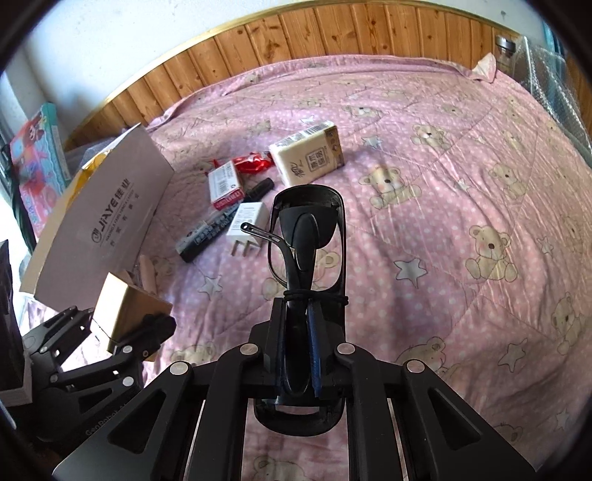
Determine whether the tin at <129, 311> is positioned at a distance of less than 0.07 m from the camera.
no
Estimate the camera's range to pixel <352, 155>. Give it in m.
0.258 m
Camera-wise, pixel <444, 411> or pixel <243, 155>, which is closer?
pixel <444, 411>
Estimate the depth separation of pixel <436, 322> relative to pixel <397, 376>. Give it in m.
0.074 m
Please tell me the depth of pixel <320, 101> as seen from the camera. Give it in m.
0.374 m
